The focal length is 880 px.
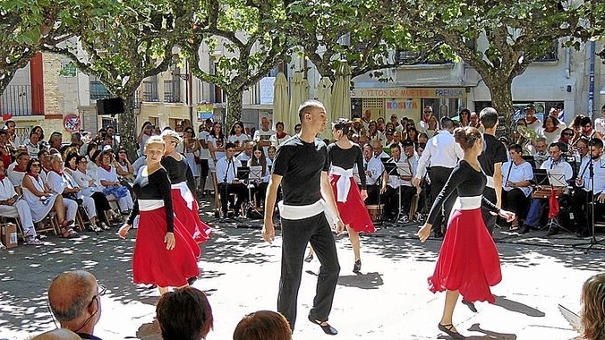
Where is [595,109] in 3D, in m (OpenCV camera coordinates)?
(9.21, -1.90, 27.90)

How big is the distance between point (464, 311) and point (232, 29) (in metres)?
16.4

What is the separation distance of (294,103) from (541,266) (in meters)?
9.93

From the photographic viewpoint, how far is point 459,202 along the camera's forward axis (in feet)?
24.9

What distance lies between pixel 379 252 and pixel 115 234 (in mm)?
4771

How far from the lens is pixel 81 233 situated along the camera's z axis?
1467 centimetres

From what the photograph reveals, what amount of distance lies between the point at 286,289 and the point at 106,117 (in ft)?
137

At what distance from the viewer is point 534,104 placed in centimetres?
2982

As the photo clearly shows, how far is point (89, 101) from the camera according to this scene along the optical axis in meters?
43.1

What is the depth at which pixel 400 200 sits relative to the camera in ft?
50.0

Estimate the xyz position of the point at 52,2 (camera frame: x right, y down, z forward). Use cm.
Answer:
(-423, -284, 1499)

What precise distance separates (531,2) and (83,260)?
8.70m

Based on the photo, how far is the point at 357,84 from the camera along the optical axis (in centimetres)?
3458

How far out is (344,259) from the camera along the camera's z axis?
37.6 ft

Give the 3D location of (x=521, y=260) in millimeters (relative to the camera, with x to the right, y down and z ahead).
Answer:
(2798, 1162, 11308)

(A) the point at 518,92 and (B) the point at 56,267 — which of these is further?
(A) the point at 518,92

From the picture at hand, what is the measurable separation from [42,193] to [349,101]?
25.1 ft

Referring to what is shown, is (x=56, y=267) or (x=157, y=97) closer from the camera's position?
(x=56, y=267)

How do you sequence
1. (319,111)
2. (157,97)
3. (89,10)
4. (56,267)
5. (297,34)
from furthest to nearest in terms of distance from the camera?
(157,97) > (297,34) > (89,10) > (56,267) > (319,111)

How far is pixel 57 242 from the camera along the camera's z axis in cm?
1388

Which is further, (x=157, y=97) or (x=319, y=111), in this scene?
(x=157, y=97)

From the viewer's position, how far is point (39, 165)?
48.1ft

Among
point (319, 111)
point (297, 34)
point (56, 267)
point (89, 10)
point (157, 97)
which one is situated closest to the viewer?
point (319, 111)
